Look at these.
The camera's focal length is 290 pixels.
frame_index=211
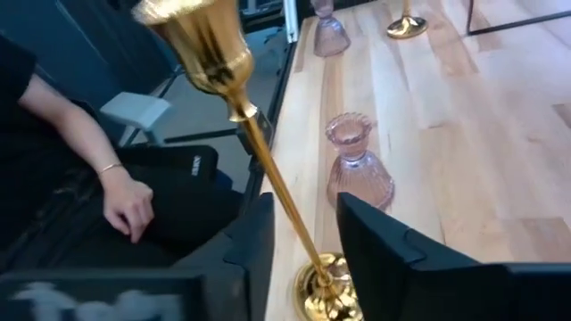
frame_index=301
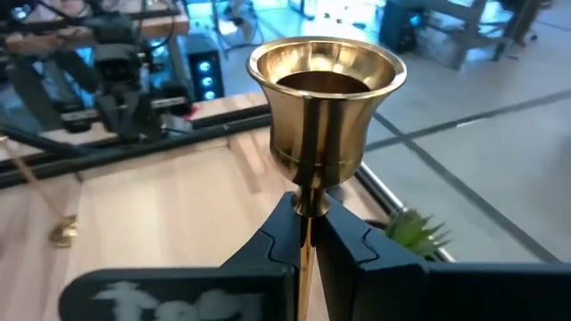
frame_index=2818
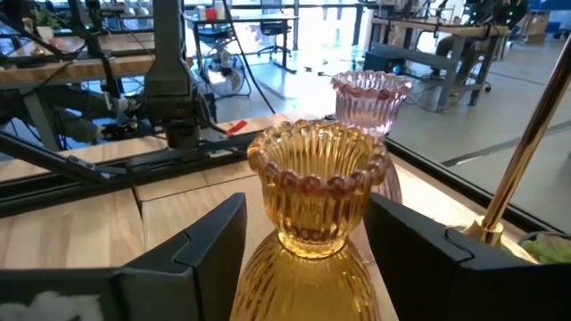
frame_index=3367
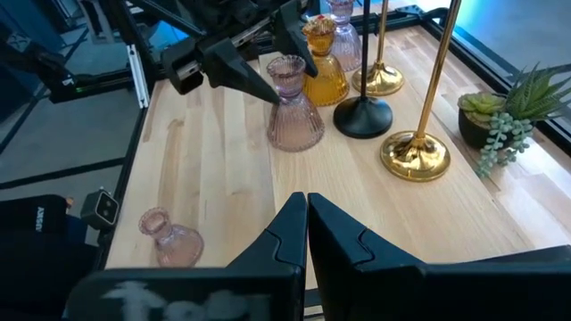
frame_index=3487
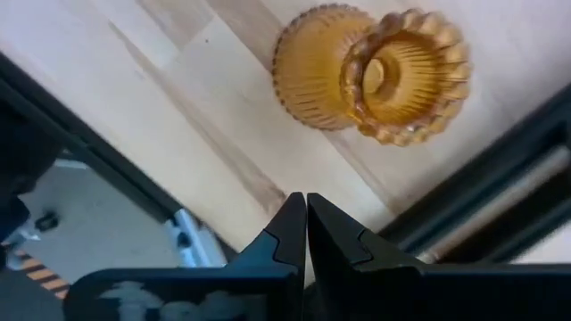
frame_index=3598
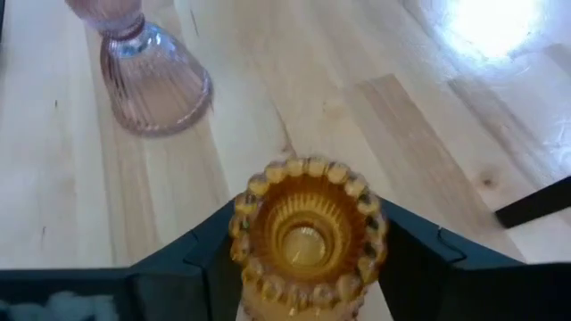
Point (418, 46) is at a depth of 216 millimeters.
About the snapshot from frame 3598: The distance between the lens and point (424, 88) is 198 millimeters.
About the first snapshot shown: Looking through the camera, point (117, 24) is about 2335 millimeters away.
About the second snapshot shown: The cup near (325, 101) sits 64 millimeters from the camera.
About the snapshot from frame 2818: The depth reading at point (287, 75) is 4248 millimeters.
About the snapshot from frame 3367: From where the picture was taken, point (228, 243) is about 427 millimeters away.
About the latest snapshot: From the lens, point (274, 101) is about 197 millimeters away.
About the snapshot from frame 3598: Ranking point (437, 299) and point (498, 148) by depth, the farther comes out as point (498, 148).
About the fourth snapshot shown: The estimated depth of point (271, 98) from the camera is 281 millimeters.
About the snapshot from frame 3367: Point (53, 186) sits 1744 millimeters from the camera.
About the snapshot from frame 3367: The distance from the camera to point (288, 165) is 317 millimeters.
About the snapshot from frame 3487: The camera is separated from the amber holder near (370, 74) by 93 millimeters.
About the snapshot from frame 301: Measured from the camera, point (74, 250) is 300 millimeters away.
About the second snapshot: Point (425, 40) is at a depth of 3254 millimeters.
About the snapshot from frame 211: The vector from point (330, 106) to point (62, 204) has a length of 594 millimeters.
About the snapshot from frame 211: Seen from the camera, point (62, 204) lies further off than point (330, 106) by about 185 millimeters.
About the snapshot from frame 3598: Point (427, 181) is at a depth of 168 millimeters.
